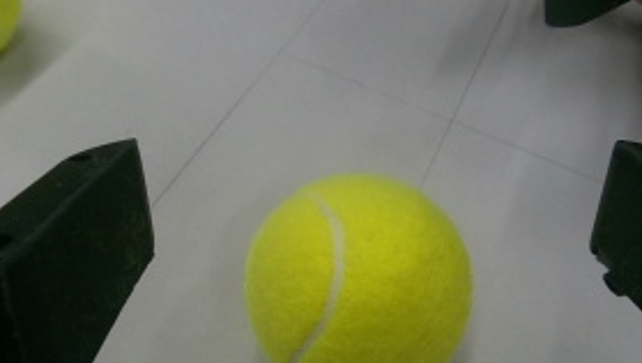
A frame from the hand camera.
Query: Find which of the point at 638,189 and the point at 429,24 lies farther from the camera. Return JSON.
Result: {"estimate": "point at 429,24"}
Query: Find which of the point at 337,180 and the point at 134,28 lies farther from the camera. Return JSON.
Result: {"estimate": "point at 134,28"}
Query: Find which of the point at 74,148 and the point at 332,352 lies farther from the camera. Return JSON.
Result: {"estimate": "point at 74,148"}
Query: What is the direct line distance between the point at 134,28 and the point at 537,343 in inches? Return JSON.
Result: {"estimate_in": 9.4}
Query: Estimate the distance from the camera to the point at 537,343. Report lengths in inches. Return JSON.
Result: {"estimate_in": 6.9}
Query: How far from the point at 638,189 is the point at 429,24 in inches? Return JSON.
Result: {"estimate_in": 8.5}
